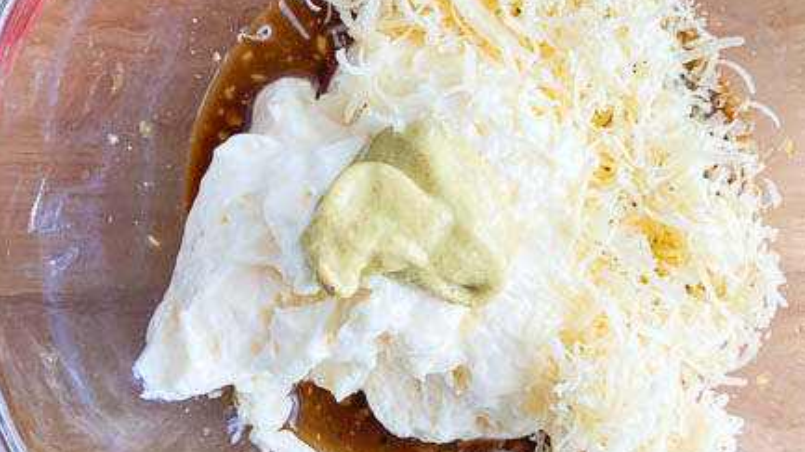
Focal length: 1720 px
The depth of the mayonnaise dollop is 333 millimetres.
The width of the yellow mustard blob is 39 millimetres.
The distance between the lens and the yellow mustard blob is 324 millimetres.
